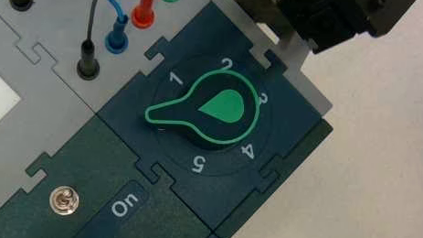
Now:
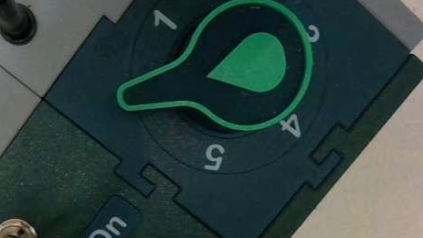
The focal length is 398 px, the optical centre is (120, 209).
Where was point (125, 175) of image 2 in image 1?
[141, 168]
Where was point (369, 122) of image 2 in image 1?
[297, 155]
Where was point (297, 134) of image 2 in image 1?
[251, 156]
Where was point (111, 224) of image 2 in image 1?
[127, 198]
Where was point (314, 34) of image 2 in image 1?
[264, 98]
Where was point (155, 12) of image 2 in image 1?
[171, 73]
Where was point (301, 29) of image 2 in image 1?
[253, 91]
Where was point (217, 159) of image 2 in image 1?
[200, 165]
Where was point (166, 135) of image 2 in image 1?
[170, 146]
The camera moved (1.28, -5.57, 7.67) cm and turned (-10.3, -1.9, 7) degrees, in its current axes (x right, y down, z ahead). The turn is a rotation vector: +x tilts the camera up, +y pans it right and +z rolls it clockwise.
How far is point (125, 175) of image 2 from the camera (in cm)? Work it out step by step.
Match in image 1: (141, 168)
Lens distortion: small
Corrected for the turn = (141, 168) rotated by (10.3, 1.9, -7) degrees = (145, 90)
Parallax in y = 90 − 175 = -85 px
Pixels from centre = 90 − 209 = -119 px
Depth = (focal length × move down − pixels from centre × move ahead) / parallax = (398 × (-5.57) − (-119) × 7.67) / (-85) = (-2216.86 − (-912.73)) / (-85) = -1304.13 / (-85) = 15.3 cm
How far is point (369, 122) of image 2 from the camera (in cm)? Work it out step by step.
Match in image 1: (297, 155)
Lens distortion: small
Corrected for the turn = (297, 155) rotated by (10.3, 1.9, -7) degrees = (309, 54)
Parallax in y = 54 − 122 = -68 px
Pixels from centre = 54 − 209 = -155 px
Depth = (focal length × move down − pixels from centre × move ahead) / parallax = (398 × (-5.57) − (-155) × 7.67) / (-68) = (-2216.86 − (-1188.85)) / (-68) = -1028.01 / (-68) = 15.1 cm
